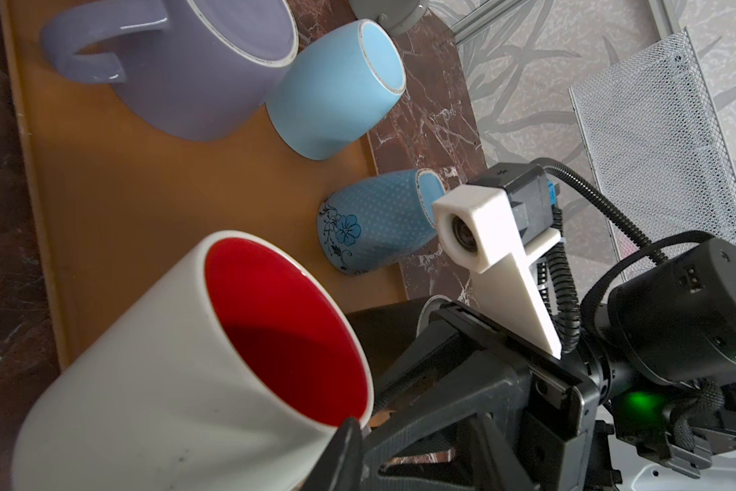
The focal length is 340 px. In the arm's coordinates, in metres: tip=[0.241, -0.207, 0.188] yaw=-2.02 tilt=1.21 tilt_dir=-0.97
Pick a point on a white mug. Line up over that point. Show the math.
White mug: at (189, 418)
Spot straight below the gripper: (162, 436)
Offset right in the image ~ -0.041 m (as if seen from straight overhead; perspective puts the point's pixel right of the landing spot)
Offset up in the image ~ 0.005 m
Image right, in the arm's axes = (cos(yaw), sin(yaw)) = (cos(-2.02), sin(-2.02)) = (-0.434, -0.901)
Image up, in the arm's axes = (-sin(yaw), cos(yaw)) = (0.901, -0.434)
Move = offset right * image right + offset up * image up = -0.041 * (-0.434, -0.901) + 0.005 * (0.901, -0.434) = (0.022, 0.035) m
New position = tip + move = (0.241, -0.207) + (0.022, 0.035) = (0.263, -0.172) m
Length of the move = sqrt(0.022**2 + 0.035**2) = 0.041 m
Lined up before moving (within 0.02 m)? 0.041 >= 0.02, so no
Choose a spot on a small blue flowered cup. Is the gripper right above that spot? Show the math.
Small blue flowered cup: at (376, 223)
Spot straight below the gripper: (162, 436)
Offset right in the image ~ 0.088 m
Offset up in the image ~ 0.144 m
Image right, in the arm's axes = (cos(yaw), sin(yaw)) = (cos(-2.02), sin(-2.02)) = (-0.434, -0.901)
Image up, in the arm's axes = (-sin(yaw), cos(yaw)) = (0.901, -0.434)
Move = offset right * image right + offset up * image up = 0.088 * (-0.434, -0.901) + 0.144 * (0.901, -0.434) = (0.092, -0.142) m
New position = tip + move = (0.241, -0.207) + (0.092, -0.142) = (0.333, -0.349) m
Length of the move = sqrt(0.092**2 + (-0.142)**2) = 0.169 m
Lined up (within 0.02 m)? 0.169 >= 0.02, so no
